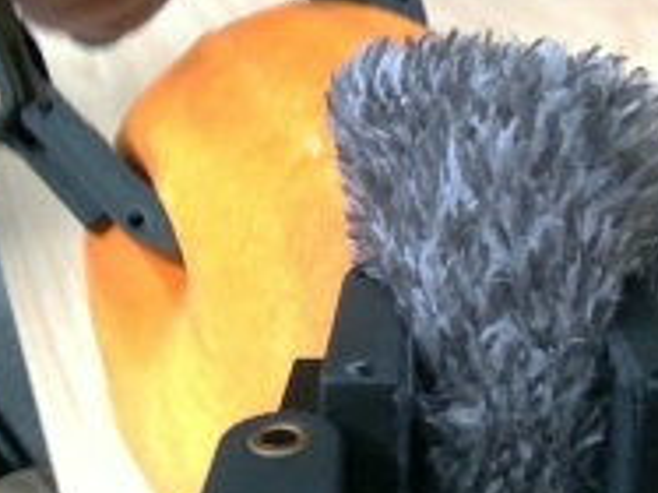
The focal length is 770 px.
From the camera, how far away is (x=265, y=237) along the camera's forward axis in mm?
129

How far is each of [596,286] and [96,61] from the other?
362 mm

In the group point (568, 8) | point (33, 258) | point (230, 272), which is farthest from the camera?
point (33, 258)

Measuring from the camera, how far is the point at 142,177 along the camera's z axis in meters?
0.151

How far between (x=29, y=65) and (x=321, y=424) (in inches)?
4.42

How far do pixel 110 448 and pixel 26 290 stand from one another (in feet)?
0.306

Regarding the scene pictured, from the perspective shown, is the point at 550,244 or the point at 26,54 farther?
the point at 26,54

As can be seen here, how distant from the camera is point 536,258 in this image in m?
0.079

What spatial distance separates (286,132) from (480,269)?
6.0 centimetres

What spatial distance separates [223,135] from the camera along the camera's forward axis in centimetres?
13.8

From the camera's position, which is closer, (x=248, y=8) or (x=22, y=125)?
(x=22, y=125)

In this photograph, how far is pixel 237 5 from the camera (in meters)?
0.379

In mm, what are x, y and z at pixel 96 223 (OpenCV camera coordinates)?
(-43, -4, 149)

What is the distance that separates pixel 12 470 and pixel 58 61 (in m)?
0.266

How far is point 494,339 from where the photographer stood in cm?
7.8

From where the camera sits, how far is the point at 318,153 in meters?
0.127

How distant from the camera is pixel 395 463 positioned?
0.073m

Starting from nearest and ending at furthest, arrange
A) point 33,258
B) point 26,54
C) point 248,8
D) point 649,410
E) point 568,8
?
1. point 649,410
2. point 26,54
3. point 568,8
4. point 33,258
5. point 248,8

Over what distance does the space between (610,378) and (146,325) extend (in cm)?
9.4

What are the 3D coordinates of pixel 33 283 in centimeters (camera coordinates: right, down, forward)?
(-11.2, 1.4, 30.7)

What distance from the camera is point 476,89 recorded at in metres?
0.085

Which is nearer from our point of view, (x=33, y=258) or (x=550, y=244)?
(x=550, y=244)

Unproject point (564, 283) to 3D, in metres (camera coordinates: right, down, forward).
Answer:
(0.025, 0.004, 0.079)
